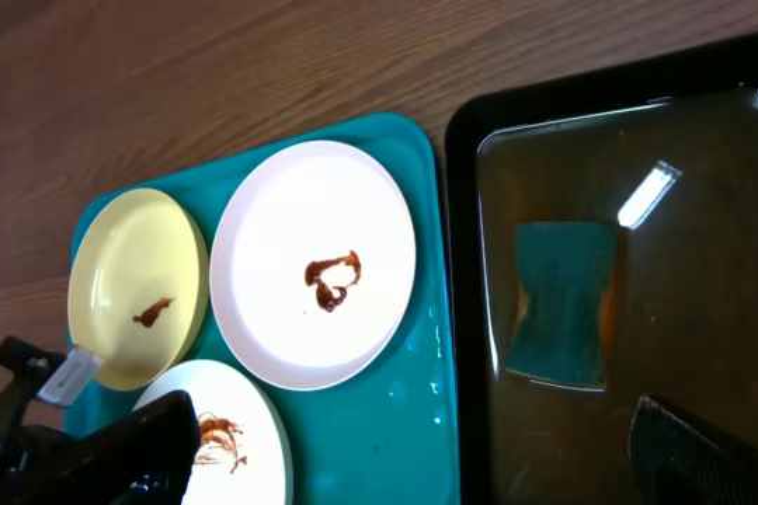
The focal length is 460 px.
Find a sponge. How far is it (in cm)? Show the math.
Position in the image: (566, 251)
Edge pixels: (554, 383), (569, 221)
Apparent span = √((569 − 554)² + (383 − 221)²) = 163 px
Real span ≈ 9.0 cm
Depth = focal length × real span ÷ apparent span = 460 × 9.0 ÷ 163 = 25.4 cm
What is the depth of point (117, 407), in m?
0.43
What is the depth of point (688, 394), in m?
0.24
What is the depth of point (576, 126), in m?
0.29
